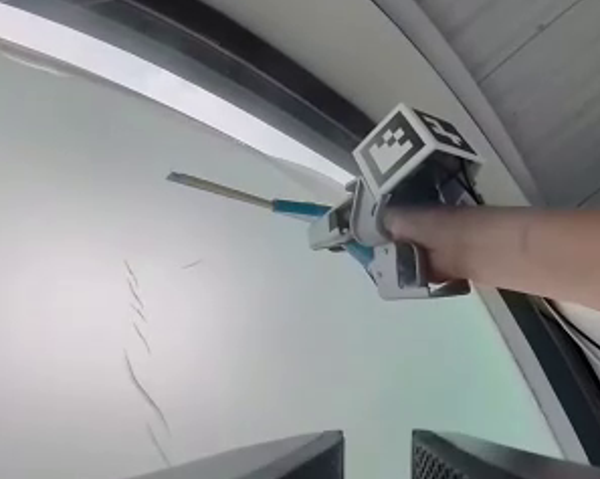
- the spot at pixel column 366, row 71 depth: 98.9 centimetres
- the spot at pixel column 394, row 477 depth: 22.7 centimetres
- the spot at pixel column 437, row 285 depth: 23.3 centimetres
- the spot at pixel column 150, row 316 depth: 22.5 centimetres
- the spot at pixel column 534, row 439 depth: 42.4 centimetres
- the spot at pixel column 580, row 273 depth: 14.4 centimetres
